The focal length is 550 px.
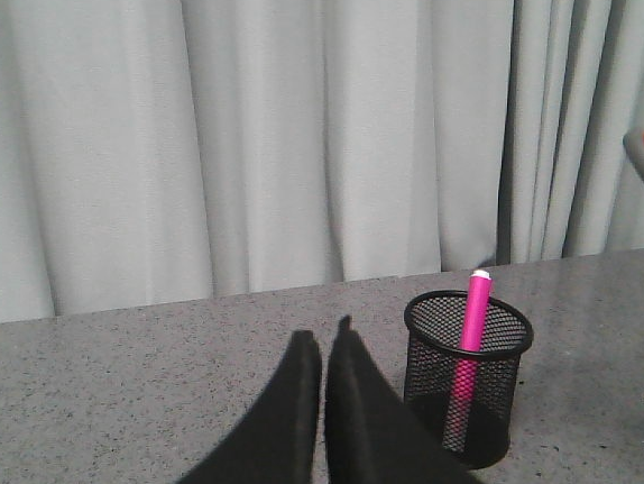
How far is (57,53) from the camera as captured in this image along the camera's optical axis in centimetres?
52.1

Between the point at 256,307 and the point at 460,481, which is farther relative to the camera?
the point at 256,307

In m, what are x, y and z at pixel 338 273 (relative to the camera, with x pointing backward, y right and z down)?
(-0.687, 0.020, 0.039)

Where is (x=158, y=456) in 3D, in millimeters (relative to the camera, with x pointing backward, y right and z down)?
(-406, -116, 152)

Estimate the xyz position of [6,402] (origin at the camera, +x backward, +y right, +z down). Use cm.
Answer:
(-45.4, -25.1, 12.7)

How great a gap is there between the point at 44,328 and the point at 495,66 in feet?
1.88

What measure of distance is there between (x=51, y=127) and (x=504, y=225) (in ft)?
1.86

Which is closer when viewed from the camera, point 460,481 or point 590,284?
point 460,481

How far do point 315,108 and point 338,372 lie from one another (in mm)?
533

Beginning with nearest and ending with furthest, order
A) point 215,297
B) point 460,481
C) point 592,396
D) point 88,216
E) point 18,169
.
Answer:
point 460,481 → point 592,396 → point 18,169 → point 88,216 → point 215,297

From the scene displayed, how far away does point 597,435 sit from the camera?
43.6cm

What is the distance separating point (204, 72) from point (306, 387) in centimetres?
52.5

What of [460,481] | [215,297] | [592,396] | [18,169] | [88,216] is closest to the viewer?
[460,481]

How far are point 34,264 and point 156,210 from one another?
0.430ft

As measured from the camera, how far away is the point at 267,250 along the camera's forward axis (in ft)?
2.05

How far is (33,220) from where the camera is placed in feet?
1.81

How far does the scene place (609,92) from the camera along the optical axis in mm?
715

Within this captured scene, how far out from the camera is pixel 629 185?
79.2 centimetres

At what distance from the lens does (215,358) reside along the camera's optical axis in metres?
0.52

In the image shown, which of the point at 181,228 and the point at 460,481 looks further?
the point at 181,228

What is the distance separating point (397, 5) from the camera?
21.82 inches

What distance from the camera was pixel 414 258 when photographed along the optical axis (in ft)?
2.23

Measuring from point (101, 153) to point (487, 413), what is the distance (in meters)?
0.43
